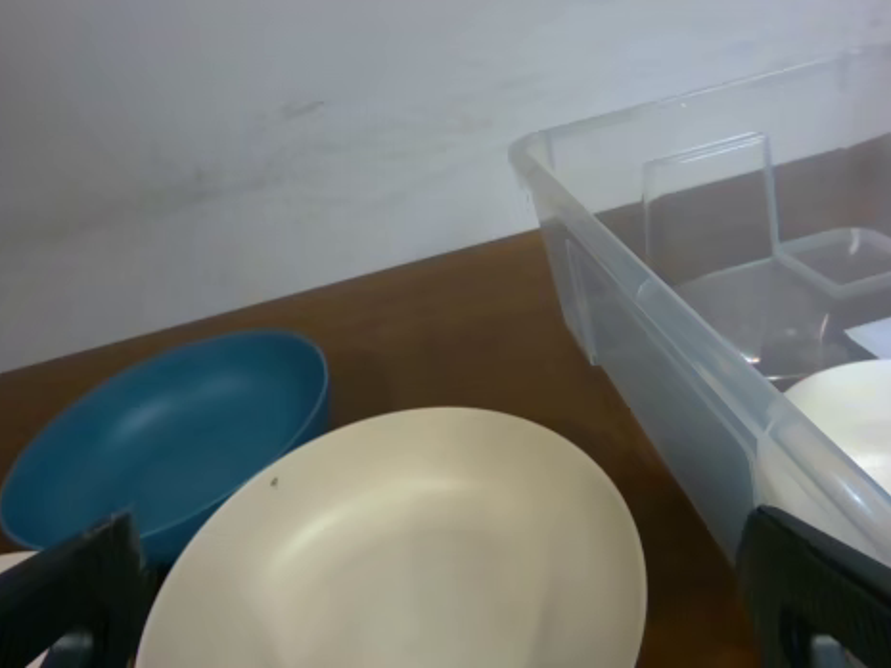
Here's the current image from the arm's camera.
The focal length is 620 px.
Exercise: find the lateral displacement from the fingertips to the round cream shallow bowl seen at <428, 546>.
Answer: The lateral offset of the round cream shallow bowl seen at <428, 546> from the gripper fingertips is 10 millimetres left.
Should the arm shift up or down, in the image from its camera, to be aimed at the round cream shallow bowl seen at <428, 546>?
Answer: To line up on the round cream shallow bowl seen at <428, 546>, the camera view shows the gripper should go down.
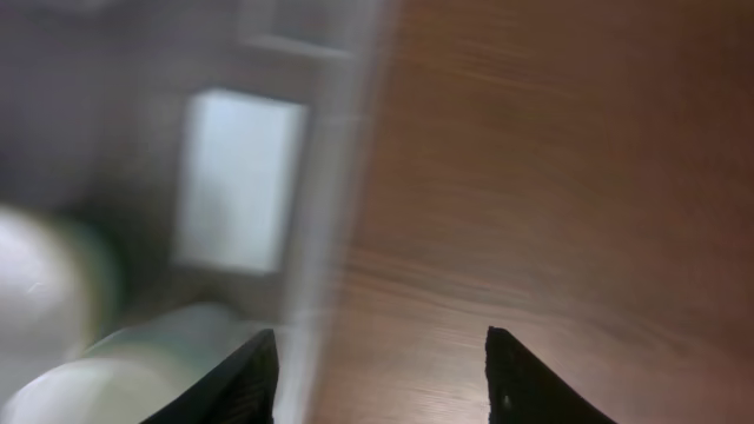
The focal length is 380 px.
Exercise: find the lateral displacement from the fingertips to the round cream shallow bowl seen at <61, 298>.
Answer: The lateral offset of the round cream shallow bowl seen at <61, 298> from the gripper fingertips is 218 millimetres left.
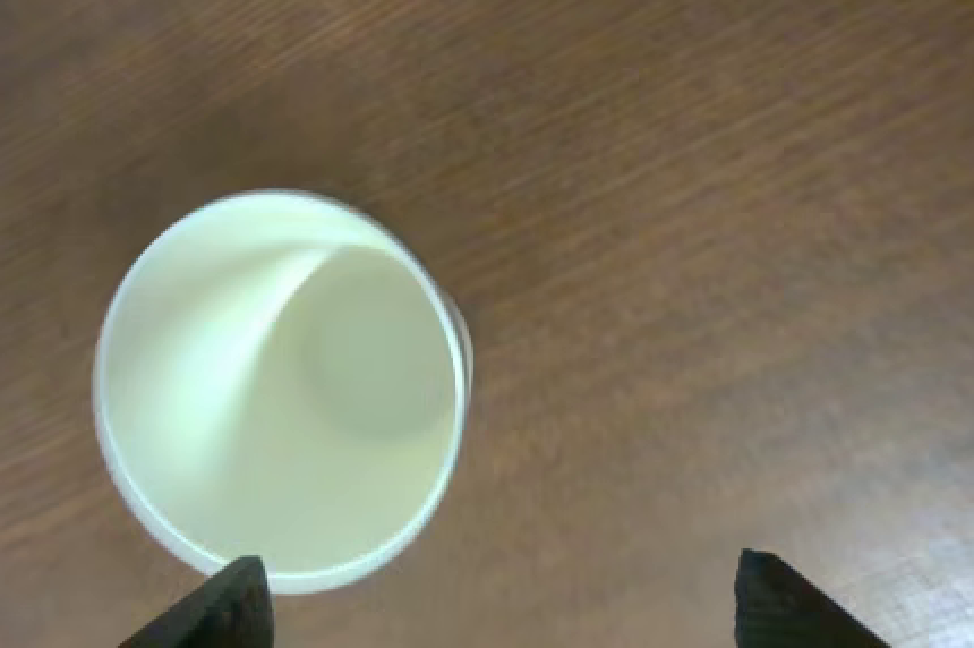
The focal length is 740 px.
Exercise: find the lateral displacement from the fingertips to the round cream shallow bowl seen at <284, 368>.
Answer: The lateral offset of the round cream shallow bowl from the gripper fingertips is 62 millimetres left.
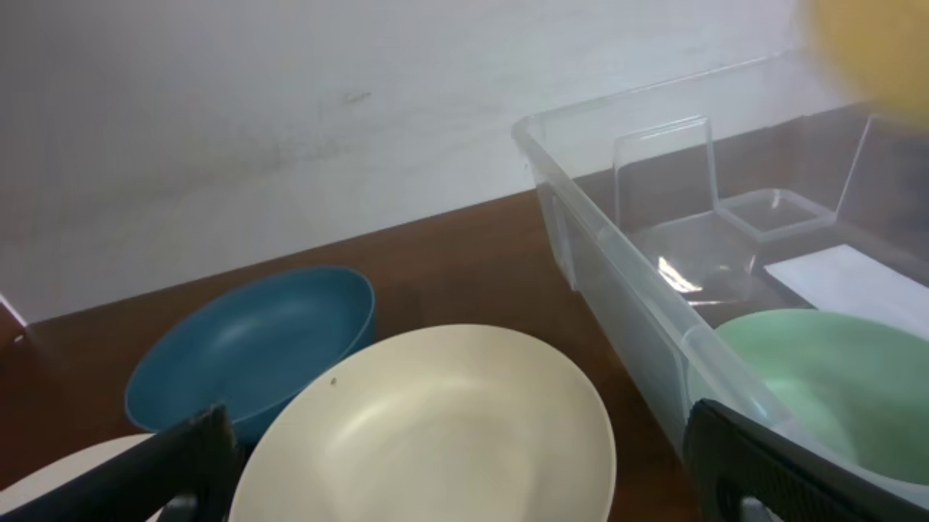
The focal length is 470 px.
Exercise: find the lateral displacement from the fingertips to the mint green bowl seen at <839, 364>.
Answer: The lateral offset of the mint green bowl seen at <839, 364> from the gripper fingertips is 202 millimetres right.
